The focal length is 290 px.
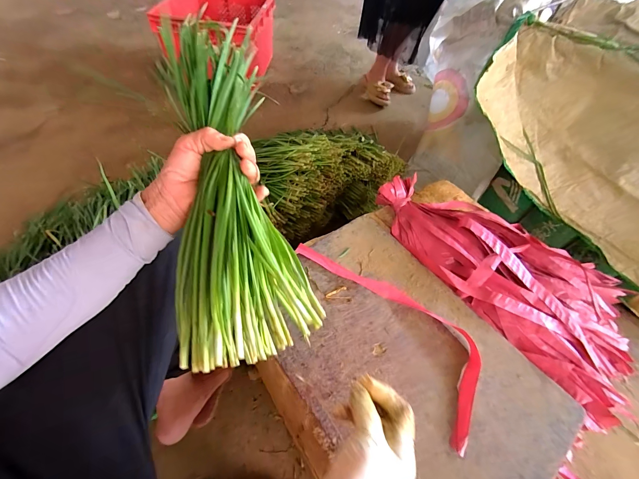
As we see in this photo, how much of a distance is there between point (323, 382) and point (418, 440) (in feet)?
0.43

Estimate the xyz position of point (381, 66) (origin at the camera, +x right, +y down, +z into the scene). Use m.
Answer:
(0.288, -0.808, 1.356)

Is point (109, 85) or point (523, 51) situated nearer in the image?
point (523, 51)

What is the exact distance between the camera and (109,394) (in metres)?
0.32

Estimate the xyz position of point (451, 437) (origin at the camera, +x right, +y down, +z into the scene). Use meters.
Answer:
(0.162, 0.244, 0.358)

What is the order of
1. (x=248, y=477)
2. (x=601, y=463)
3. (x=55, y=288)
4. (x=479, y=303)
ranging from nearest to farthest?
(x=55, y=288), (x=479, y=303), (x=248, y=477), (x=601, y=463)

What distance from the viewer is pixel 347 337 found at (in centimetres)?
42.4

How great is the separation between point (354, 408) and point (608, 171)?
812mm

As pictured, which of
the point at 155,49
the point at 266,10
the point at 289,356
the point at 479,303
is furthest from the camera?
the point at 155,49

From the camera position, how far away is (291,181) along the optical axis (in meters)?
0.70

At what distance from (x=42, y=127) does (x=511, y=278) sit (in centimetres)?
154.3

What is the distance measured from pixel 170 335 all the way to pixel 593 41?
0.98 metres

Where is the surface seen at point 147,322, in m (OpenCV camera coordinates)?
(-0.206, 0.099, 0.348)

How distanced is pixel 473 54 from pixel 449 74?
7.7 centimetres

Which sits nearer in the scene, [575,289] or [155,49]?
[575,289]

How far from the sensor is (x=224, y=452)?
57.8 cm

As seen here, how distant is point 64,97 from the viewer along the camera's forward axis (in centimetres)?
125.3

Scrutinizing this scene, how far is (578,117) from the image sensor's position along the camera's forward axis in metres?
0.69

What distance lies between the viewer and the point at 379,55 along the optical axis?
1.33 meters

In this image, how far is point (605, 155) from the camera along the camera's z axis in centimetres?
66.0

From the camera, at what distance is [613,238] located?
0.70m

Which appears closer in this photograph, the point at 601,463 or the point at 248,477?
the point at 248,477

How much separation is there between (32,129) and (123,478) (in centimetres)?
134.4
